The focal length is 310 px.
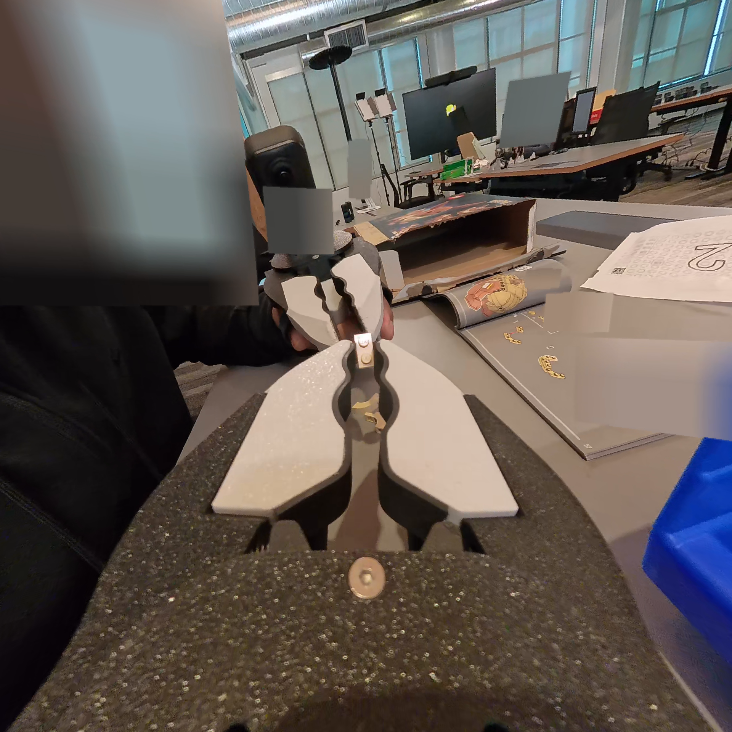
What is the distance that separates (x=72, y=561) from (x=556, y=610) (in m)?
0.26

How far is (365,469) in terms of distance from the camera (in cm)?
22.1

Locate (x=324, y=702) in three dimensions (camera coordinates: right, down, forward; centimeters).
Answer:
(-0.5, 4.2, 3.8)

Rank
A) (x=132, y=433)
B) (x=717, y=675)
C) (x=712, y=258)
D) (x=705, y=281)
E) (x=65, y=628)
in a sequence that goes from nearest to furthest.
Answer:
(x=717, y=675)
(x=65, y=628)
(x=132, y=433)
(x=705, y=281)
(x=712, y=258)

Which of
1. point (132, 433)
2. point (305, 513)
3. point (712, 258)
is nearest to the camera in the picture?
point (305, 513)

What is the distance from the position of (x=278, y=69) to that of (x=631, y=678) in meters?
6.91

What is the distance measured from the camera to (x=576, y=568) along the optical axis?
0.06 metres

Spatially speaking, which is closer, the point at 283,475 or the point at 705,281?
the point at 283,475

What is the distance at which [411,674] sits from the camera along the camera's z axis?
0.133 ft

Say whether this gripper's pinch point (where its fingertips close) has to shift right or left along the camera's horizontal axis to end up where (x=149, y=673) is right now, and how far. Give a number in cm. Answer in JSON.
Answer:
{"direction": "left", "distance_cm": 2.8}

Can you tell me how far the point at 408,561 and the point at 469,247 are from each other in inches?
24.75

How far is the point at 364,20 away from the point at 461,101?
1.74 m

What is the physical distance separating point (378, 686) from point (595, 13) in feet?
27.06

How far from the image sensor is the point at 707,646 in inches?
4.50

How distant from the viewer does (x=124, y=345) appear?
0.28m

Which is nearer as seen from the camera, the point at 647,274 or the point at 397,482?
the point at 397,482

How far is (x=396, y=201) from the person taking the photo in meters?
4.47

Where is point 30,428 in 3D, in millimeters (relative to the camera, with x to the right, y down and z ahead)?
(-205, 38, 188)

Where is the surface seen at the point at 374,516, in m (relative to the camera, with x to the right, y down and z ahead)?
(0.005, 0.093, 0.190)

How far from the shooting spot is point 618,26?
478.5 centimetres

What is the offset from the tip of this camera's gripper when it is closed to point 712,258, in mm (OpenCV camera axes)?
(356, -101, 171)

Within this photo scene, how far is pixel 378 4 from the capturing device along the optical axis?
401.5 cm

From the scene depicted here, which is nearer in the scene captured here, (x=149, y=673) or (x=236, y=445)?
(x=149, y=673)

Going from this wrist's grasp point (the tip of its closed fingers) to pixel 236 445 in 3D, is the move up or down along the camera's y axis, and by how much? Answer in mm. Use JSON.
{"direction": "down", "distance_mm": 30}

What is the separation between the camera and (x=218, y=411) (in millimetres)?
338

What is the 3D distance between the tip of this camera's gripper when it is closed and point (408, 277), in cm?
42.7

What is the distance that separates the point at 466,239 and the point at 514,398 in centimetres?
49.9
